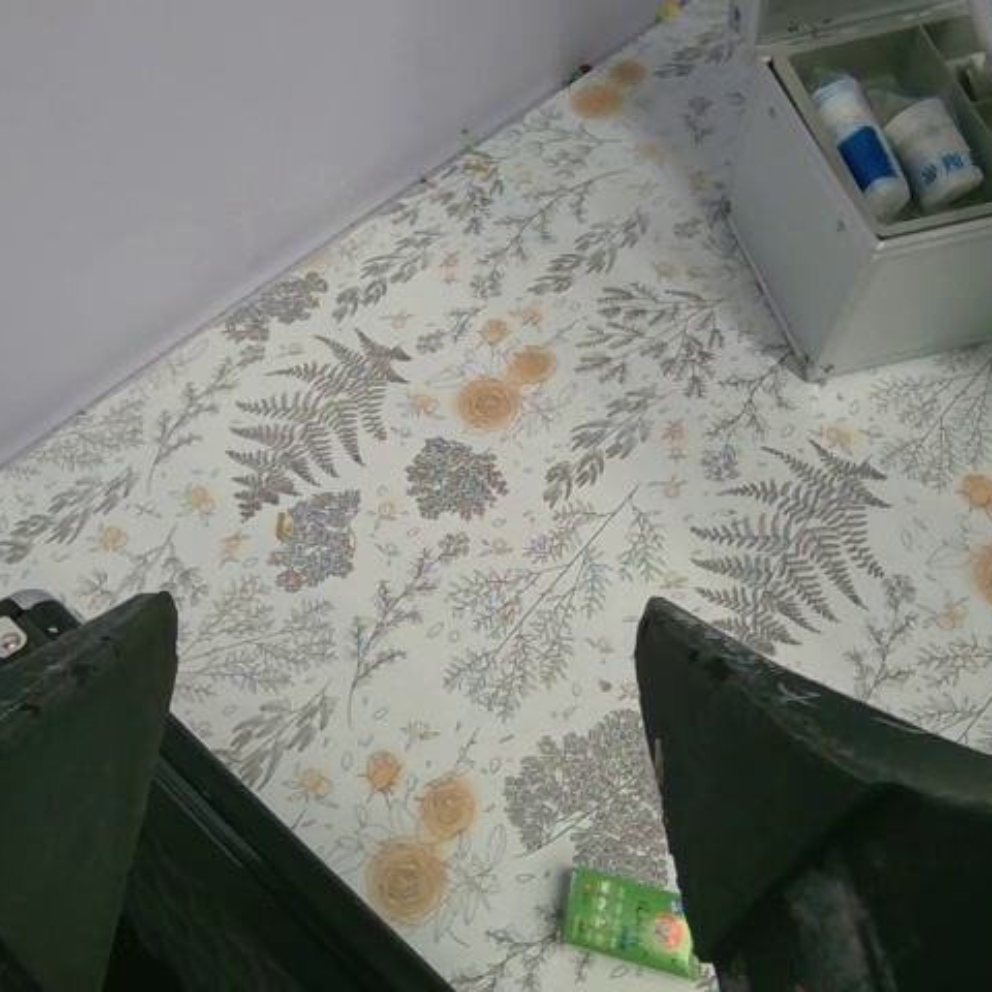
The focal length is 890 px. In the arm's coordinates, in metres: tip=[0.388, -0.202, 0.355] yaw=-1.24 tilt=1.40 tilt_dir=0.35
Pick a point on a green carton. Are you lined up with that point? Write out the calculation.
Green carton: at (623, 914)
Going straight down, the gripper lands at: (479, 885)
Error right in the picture ≈ 0.067 m
Error up in the picture ≈ -0.015 m
Picture right, in the arm's axes = (cos(yaw), sin(yaw)) = (cos(-1.24), sin(-1.24)) = (0.325, -0.946)
Picture up, in the arm's axes = (-sin(yaw), cos(yaw)) = (0.946, 0.325)
Move = error right · picture right + error up · picture up = 0.067 · (0.325, -0.946) + (-0.015) · (0.946, 0.325) = (0.008, -0.068) m
Target = tip + move = (0.388, -0.202) + (0.008, -0.068) = (0.396, -0.270) m
Distance to move = √(0.008² + (-0.068)²) = 0.068 m
Lined up (within 0.02 m)? 0.068 ≥ 0.02, so no
